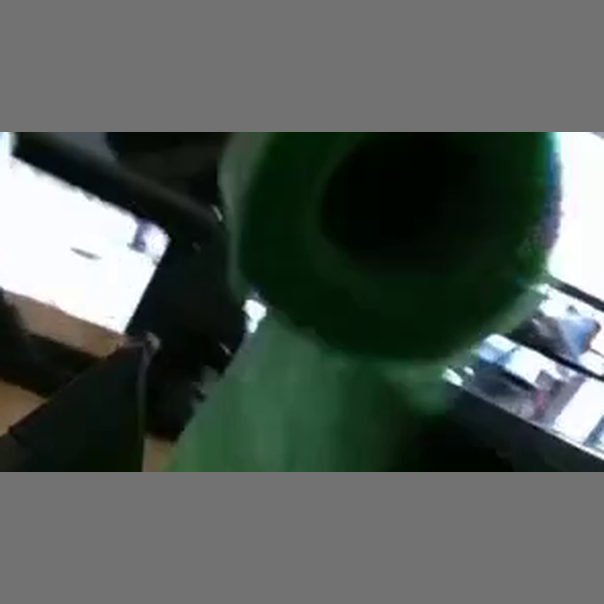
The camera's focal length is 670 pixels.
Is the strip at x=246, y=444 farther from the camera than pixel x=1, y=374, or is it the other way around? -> Pixel x=1, y=374
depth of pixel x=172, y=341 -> About 59.0 centimetres
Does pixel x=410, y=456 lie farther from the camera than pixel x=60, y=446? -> Yep
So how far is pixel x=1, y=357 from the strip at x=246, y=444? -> About 52.1 centimetres
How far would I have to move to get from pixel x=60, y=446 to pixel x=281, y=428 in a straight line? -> About 3.4 centimetres
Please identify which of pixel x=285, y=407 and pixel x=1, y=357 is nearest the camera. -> Pixel x=285, y=407
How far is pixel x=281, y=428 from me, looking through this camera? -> About 9.4 centimetres
